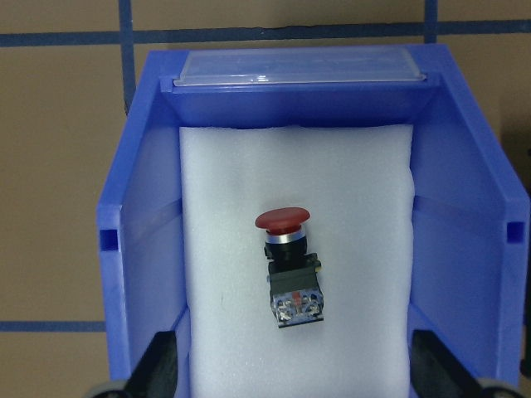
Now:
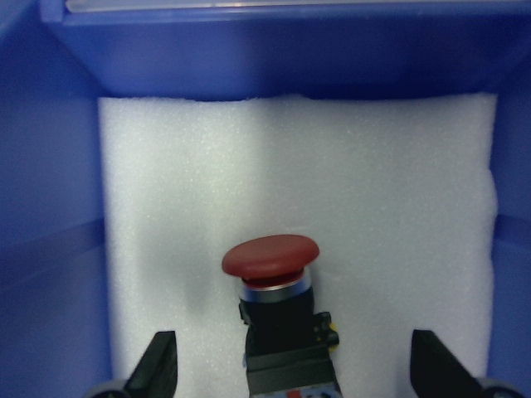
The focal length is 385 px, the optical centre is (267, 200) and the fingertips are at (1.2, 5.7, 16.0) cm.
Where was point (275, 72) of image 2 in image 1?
[283, 113]
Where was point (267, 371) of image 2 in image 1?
[281, 281]
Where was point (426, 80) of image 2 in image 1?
[371, 117]
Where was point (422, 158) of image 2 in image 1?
[370, 162]
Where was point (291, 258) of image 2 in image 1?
[294, 218]
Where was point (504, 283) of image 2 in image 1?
[419, 236]
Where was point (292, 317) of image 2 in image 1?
[295, 251]
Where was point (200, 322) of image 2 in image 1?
[239, 261]
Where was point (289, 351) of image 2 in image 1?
[294, 270]
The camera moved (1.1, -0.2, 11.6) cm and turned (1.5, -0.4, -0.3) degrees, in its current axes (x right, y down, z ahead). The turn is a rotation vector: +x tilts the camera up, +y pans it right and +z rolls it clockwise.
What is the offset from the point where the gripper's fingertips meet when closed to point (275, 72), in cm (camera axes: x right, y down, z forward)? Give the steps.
Same point in image 1: (283, 113)
Lens distortion: small
Without the rotation = (283, 113) rotated by (-1.5, 0.4, 0.3) degrees = (286, 124)
Disparity in y = 124 - 72 = 52 px
Pixels from centre = 124 - 200 = -76 px
Depth = (focal length · move down - pixels from centre · move ahead) / disparity = (385 · (-0.2) - (-76) · 11.6) / 52 = (-77 - (-881.6)) / 52 = 804.6 / 52 = 15.5 cm
Right of the camera = (x - centre x) · depth / focal length = (275 - 267) · 15.5 / 385 = 0.3 cm
Down from the camera = (y - centre y) · depth / focal length = (72 - 200) · 15.5 / 385 = -5.2 cm
From the fingertips = (right, down, depth) - fingertips = (0.3, -5.2, 15.5) - (1.2, 5.7, 16.0) = (-0.9, -10.9, -0.5) cm
Between the fingers? no
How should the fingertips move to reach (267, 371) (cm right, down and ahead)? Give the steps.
Same point in image 1: (281, 281)
Lens distortion: small
Without the rotation = (281, 281) rotated by (-1.5, 0.4, 0.3) degrees = (283, 292)
Disparity in y = 292 - 371 = -79 px
Pixels from centre = 292 - 200 = 92 px
Depth = (focal length · move down - pixels from centre · move ahead) / disparity = (385 · (-0.2) - 92 · 11.6) / (-79) = (-77 - 1067.2) / (-79) = -1144.2 / (-79) = 14.5 cm
Right of the camera = (x - centre x) · depth / focal length = (267 - 267) · 14.5 / 385 = 0.0 cm
Down from the camera = (y - centre y) · depth / focal length = (371 - 200) · 14.5 / 385 = 6.4 cm
From the fingertips = (right, down, depth) - fingertips = (0.0, 6.4, 14.5) - (1.2, 5.7, 16.0) = (-1.2, 0.7, -1.5) cm
Between the fingers? yes
